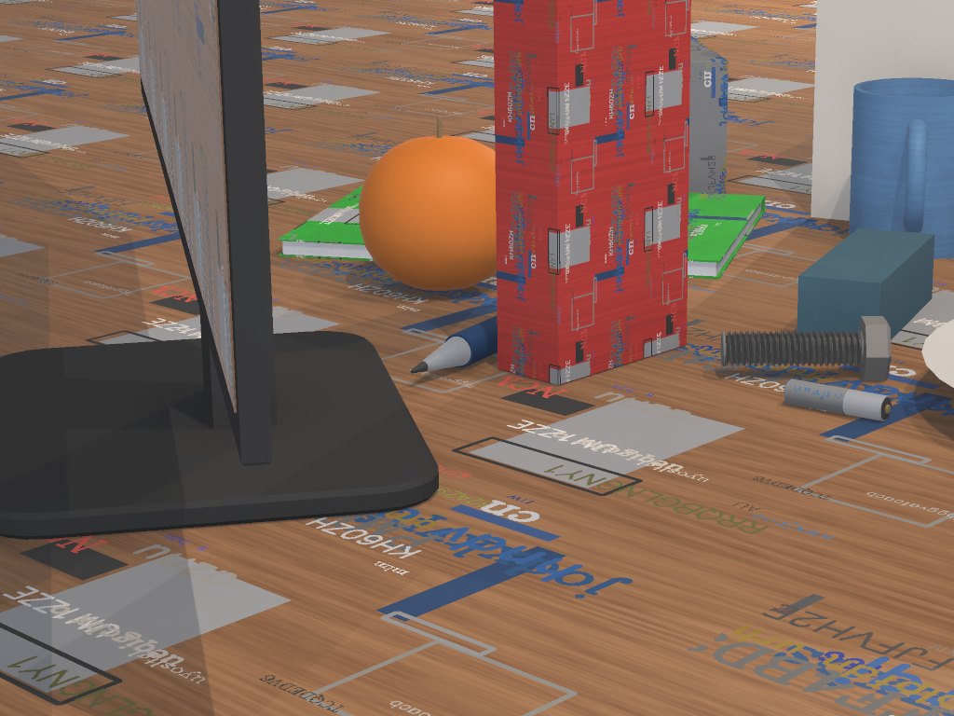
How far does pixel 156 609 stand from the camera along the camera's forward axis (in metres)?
0.71

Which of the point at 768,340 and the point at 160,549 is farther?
the point at 768,340

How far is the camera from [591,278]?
938 mm

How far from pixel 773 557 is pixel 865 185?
0.45m

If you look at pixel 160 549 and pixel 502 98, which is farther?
pixel 502 98

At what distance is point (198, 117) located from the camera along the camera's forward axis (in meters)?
0.64

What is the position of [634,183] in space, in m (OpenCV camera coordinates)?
(0.069, -0.076, 0.947)

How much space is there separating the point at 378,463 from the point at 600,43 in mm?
219

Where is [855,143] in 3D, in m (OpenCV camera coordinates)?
(0.201, -0.114, 1.158)

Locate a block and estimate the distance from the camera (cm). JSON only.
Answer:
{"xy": [867, 282], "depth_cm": 97.2}

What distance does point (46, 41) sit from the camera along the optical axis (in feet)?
6.58

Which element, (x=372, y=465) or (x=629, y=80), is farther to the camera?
(x=629, y=80)

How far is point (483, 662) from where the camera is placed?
2.173 feet

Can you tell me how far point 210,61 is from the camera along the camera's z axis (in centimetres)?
57.3

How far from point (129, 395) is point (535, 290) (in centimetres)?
17.8

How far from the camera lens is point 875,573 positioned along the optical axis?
0.73m

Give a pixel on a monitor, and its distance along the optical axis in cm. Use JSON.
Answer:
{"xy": [158, 398], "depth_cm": 89.5}

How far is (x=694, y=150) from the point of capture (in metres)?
1.30

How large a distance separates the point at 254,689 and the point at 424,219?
0.44m
